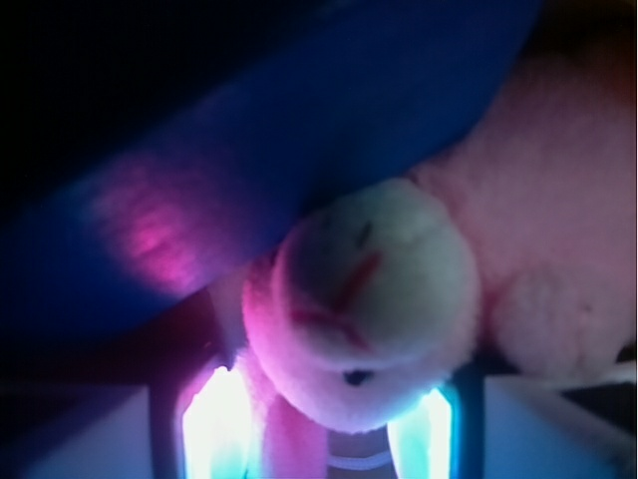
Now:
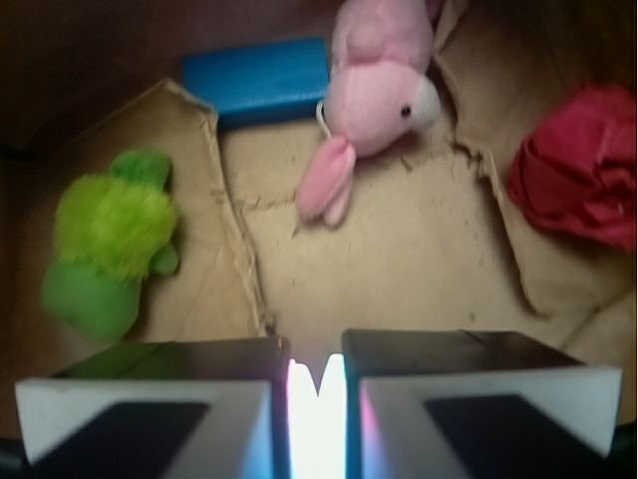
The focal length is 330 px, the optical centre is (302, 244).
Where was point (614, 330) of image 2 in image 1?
out of view
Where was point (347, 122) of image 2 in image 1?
moved
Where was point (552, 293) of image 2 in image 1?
out of view
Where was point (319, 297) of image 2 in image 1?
out of view
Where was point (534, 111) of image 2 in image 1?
out of view
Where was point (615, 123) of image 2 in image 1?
out of view
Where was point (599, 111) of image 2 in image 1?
out of view
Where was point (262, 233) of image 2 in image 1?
out of view
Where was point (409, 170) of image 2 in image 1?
out of view
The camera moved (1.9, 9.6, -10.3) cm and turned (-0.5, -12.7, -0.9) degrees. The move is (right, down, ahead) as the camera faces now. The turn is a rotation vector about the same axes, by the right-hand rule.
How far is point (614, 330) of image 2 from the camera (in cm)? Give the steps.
In image 1: out of view, so can't triangulate
Estimated depth ≈ 10.6 cm
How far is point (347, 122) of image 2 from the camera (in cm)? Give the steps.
In image 1: it moved, so can't triangulate
Estimated depth ≈ 10.8 cm
